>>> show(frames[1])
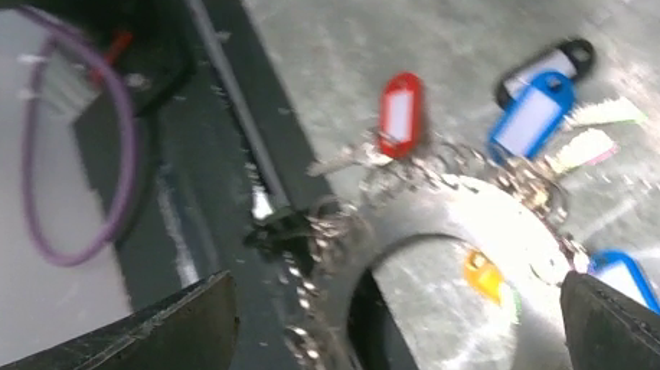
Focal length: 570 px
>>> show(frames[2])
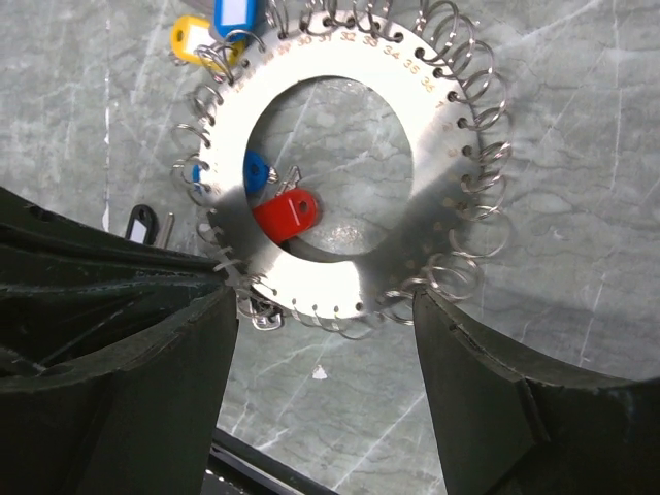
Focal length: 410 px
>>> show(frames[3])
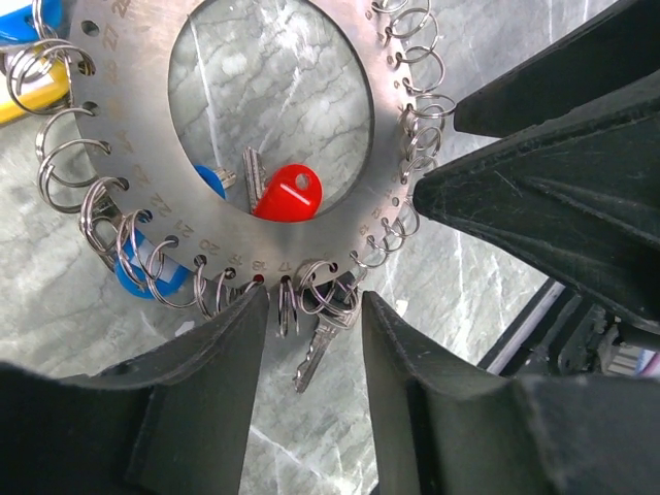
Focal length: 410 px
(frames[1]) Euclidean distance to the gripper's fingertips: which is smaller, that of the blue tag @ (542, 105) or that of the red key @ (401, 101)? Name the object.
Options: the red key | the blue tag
the blue tag
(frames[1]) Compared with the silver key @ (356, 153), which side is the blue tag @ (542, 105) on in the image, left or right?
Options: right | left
right
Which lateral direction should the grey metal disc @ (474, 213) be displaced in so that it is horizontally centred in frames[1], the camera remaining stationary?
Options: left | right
left
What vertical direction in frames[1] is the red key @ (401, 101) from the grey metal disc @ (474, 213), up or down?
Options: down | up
up
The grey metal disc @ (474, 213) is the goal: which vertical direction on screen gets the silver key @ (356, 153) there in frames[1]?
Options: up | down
down
